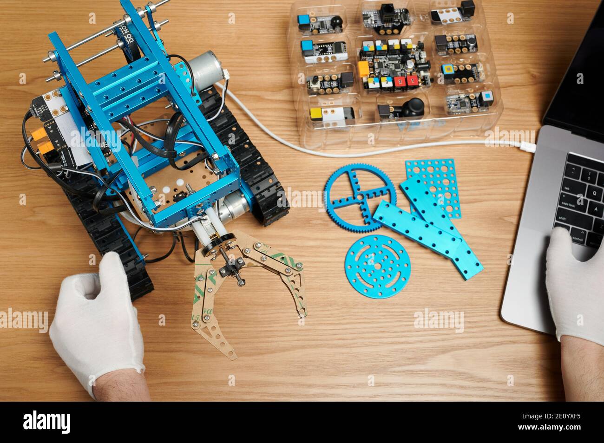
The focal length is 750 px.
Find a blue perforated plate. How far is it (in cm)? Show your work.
Position in the image: (377, 267)
Edge pixels: (346, 255), (408, 277)
Span in pixels = sqrt((408 - 346)^2 + (277 - 255)^2) = 66 px
Physical span: about 7.1 cm
Distance = focal length * physical span / span in pixels = 750 * 7.1 / 66 = 80.7 cm
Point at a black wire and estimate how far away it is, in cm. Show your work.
Position in the image: (50, 171)
Edge pixels: (21, 132), (113, 201)
Span in pixels = sqrt((113 - 21)^2 + (201 - 132)^2) = 115 px
Physical span: about 11.0 cm
Distance = focal length * physical span / span in pixels = 750 * 11.0 / 115 = 71.7 cm
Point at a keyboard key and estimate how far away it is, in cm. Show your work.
Position in the image: (574, 218)
Edge pixels: (555, 213), (593, 224)
Span in pixels = sqrt((593 - 555)^2 + (224 - 213)^2) = 40 px
Physical span: about 4.2 cm
Distance = focal length * physical span / span in pixels = 750 * 4.2 / 40 = 78.8 cm
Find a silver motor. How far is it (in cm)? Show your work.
Position in the image: (206, 70)
Edge pixels: (205, 88), (208, 50)
Span in pixels = sqrt((208 - 205)^2 + (88 - 50)^2) = 38 px
Physical span: about 3.9 cm
Distance = focal length * physical span / span in pixels = 750 * 3.9 / 38 = 77.0 cm
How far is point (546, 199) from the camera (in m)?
0.830
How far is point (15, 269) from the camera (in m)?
0.789
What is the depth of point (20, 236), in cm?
80.0
